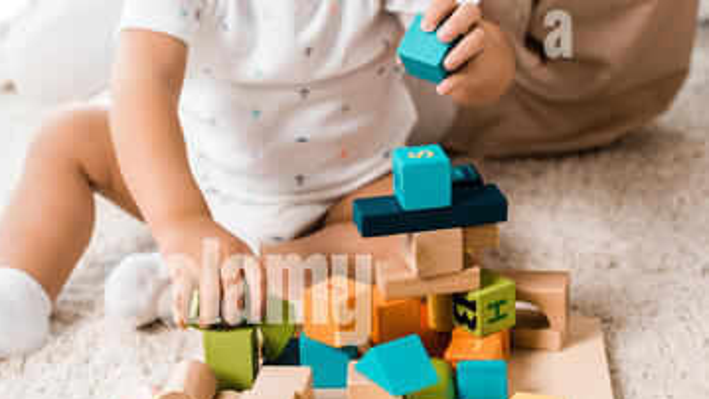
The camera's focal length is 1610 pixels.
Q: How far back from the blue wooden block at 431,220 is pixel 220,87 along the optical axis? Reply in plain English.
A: My estimate is 167mm.
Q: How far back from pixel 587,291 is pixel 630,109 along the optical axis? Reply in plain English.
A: My estimate is 206mm.
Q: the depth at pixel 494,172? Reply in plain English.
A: 1235mm.
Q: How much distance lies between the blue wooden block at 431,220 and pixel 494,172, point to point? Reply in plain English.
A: Around 384mm, point to point.
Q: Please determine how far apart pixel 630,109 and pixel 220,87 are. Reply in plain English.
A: Roughly 369mm in a straight line.
